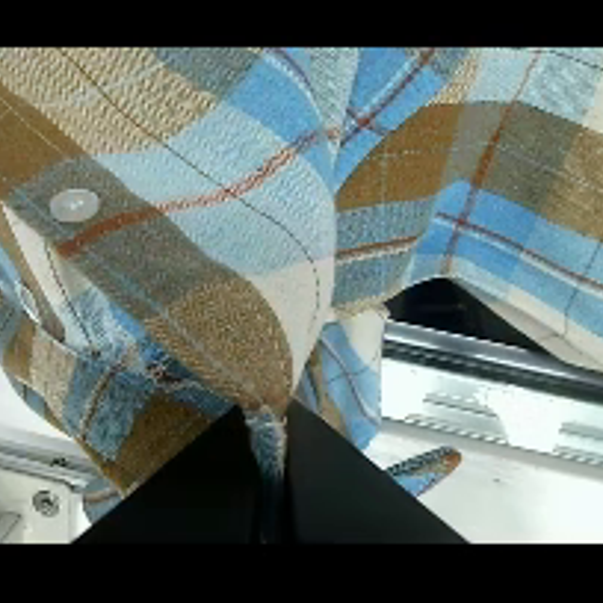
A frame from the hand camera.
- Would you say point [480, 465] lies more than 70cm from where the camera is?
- No
